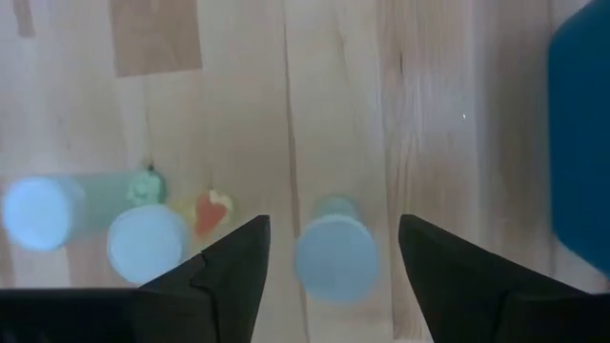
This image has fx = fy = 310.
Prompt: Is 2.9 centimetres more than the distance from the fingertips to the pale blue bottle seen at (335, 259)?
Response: yes

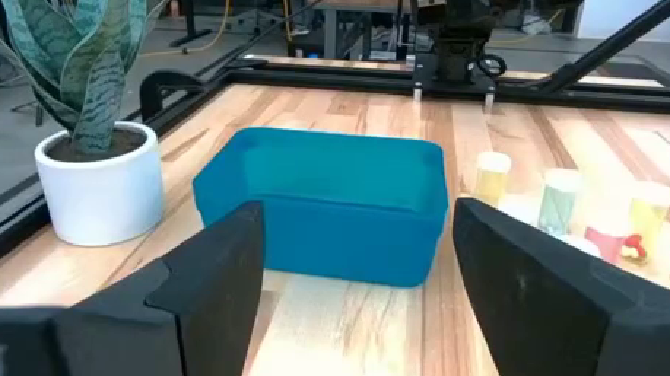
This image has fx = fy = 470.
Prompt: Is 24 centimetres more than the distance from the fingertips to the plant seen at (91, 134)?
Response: no

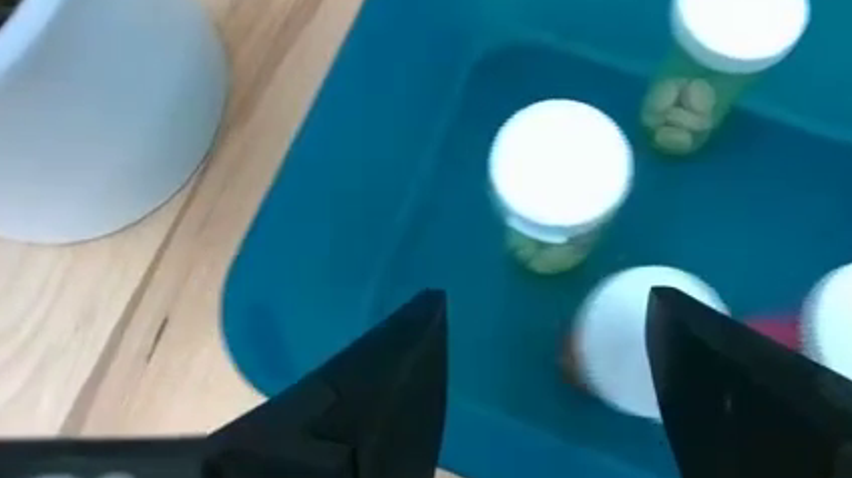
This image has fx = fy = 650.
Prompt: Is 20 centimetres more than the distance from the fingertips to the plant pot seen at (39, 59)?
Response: yes

